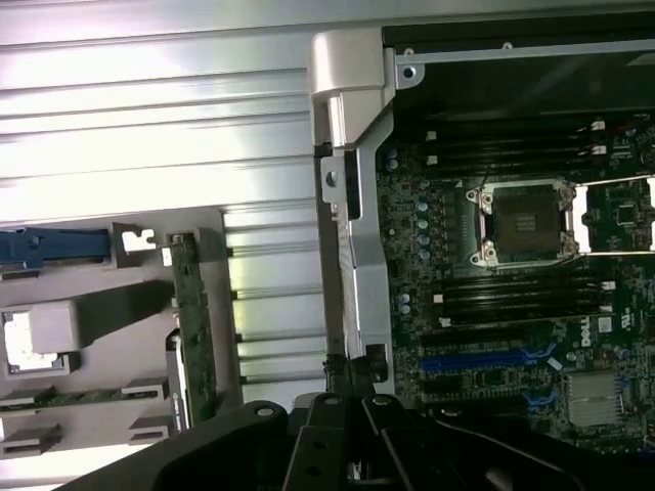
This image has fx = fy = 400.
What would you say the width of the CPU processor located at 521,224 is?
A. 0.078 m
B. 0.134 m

A

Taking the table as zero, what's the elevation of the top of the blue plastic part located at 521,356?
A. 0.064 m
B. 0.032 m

B

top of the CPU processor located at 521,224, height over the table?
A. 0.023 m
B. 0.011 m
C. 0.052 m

A

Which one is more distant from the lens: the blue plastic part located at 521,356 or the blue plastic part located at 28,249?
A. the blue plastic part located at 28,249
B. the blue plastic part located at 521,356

B

